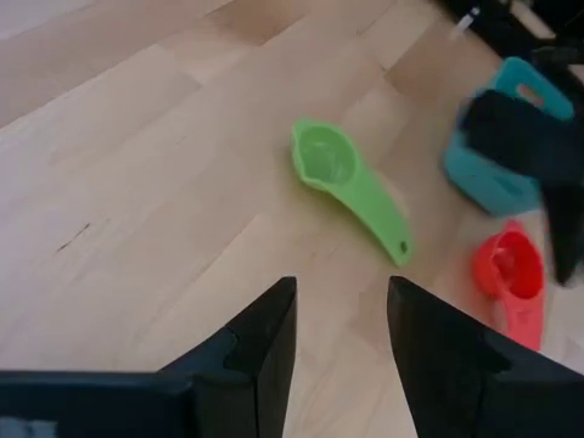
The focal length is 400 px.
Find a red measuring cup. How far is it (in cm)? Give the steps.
Position in the image: (507, 257)
Edges: (490, 237), (542, 327)
Apparent size = √((542 - 490)² + (327 - 237)²) = 104 px
True size ≈ 8.3 cm
Depth = focal length · true size / apparent size = 400 · 8.3 / 104 = 31.9 cm
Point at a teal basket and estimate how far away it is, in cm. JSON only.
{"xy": [501, 190], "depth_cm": 34.1}
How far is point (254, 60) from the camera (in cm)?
32.8
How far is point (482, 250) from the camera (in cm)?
34.1
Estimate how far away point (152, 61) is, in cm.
28.5
